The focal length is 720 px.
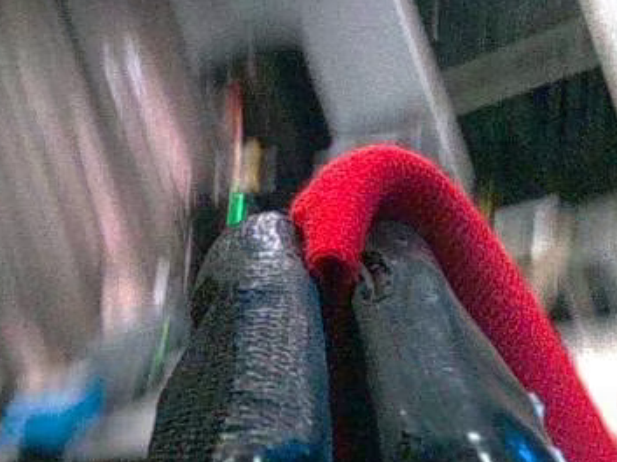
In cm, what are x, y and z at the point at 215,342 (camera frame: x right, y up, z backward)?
(-0.9, -1.1, -6.8)

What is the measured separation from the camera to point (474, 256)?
9.2cm

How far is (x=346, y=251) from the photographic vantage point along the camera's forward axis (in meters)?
0.080

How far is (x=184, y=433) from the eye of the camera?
0.198ft

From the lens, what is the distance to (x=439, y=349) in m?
0.064

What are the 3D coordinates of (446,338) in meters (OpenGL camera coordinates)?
(0.012, -0.010, -0.065)

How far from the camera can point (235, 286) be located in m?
0.075

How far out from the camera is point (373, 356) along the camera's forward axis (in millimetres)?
69

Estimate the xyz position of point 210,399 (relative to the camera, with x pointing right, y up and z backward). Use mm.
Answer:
(-9, -15, -62)

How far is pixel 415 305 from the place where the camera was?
0.070m

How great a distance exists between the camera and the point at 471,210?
0.099m

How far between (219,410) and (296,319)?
0.013 metres

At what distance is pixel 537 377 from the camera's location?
9.5cm

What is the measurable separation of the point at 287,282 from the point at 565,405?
0.049 metres
